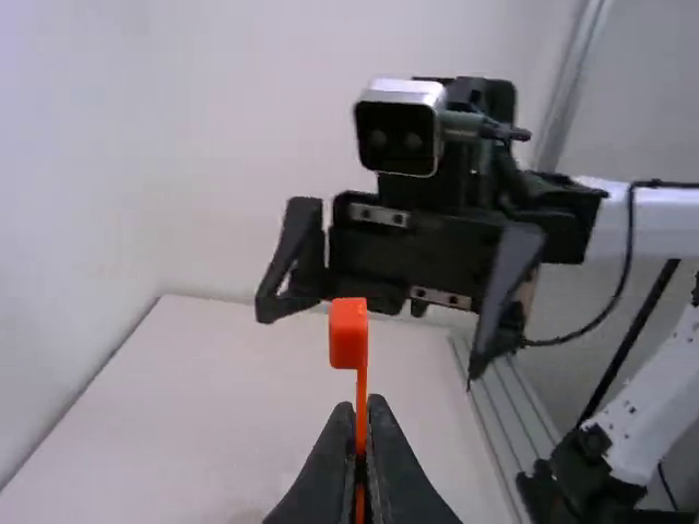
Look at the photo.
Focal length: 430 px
The surface at <468, 133> has a depth from the camera of 20.2 cm.
Between the surface at <97, 129> and the surface at <618, 214>, the one lying at greater depth is the surface at <97, 129>.
Of the two, the surface at <440, 439> and the surface at <24, 427>, the farther is the surface at <440, 439>.
The distance between the lens and the surface at <85, 462> is 57.3 cm.
Seen from the camera, the surface at <450, 48> lies at a depth of 78.6 cm.
